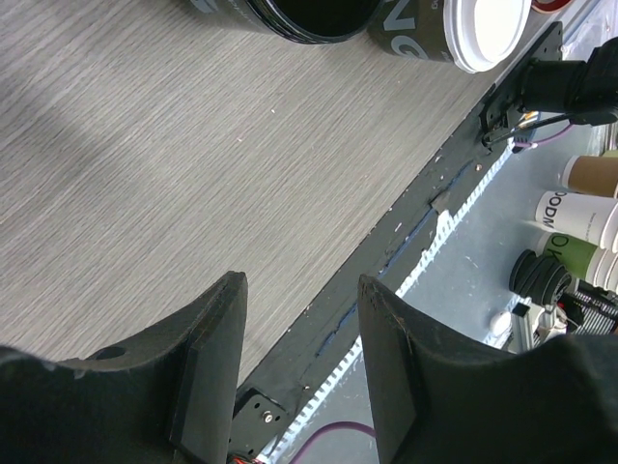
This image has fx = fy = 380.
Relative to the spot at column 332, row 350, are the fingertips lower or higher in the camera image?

higher

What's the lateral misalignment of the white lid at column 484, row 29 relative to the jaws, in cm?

11.9 right

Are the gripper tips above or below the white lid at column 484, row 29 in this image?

below

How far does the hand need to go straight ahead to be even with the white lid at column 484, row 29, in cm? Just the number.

17.8

